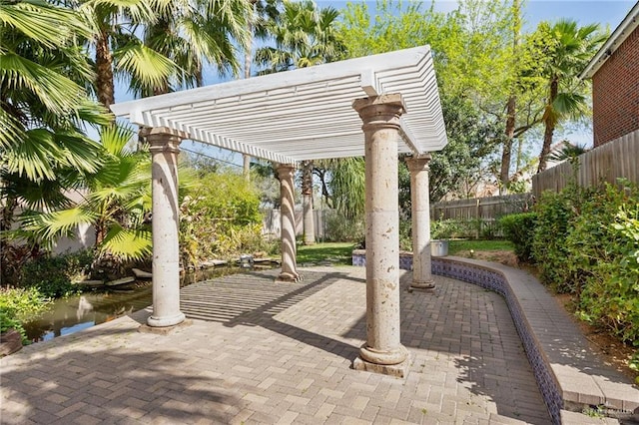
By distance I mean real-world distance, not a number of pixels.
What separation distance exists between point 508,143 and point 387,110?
13.5 m

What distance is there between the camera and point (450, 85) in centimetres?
1452

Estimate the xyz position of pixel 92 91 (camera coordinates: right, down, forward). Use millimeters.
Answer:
(-5727, -3059, 8773)

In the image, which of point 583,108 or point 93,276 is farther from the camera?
point 583,108

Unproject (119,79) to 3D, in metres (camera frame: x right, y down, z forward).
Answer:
(-5.28, -3.52, 9.18)

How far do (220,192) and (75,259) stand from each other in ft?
16.8

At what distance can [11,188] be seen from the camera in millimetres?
6406

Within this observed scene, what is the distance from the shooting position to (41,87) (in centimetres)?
508

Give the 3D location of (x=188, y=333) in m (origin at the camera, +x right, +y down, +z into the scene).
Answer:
(-1.76, 1.62, 4.66)

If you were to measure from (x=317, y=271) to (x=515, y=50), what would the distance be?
13410 millimetres

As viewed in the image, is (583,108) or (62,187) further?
(583,108)

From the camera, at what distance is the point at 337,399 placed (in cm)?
296

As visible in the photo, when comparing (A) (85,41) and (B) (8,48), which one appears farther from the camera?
(A) (85,41)

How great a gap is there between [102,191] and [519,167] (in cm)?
2423

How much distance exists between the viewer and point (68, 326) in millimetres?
5586

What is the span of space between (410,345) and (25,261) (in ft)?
27.5

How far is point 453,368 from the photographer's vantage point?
138 inches

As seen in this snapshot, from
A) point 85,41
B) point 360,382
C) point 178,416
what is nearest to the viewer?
point 178,416

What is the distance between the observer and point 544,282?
18.3 feet

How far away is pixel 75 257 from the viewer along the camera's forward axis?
8.44m

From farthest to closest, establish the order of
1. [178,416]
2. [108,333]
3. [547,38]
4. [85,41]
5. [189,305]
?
[547,38]
[85,41]
[189,305]
[108,333]
[178,416]

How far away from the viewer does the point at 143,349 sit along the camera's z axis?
4129 mm

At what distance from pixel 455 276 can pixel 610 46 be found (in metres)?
7.62
